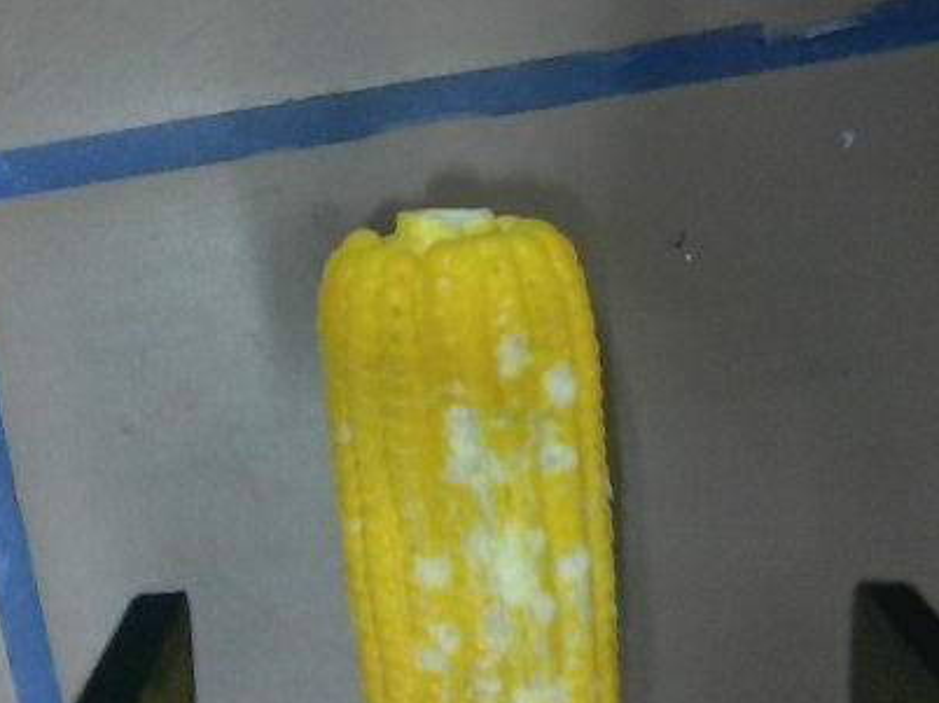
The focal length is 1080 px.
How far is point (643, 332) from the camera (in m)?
0.226
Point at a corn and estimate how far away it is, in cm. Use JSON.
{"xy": [456, 325], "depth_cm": 18.5}
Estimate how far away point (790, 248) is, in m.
0.223
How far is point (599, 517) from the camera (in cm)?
19.7
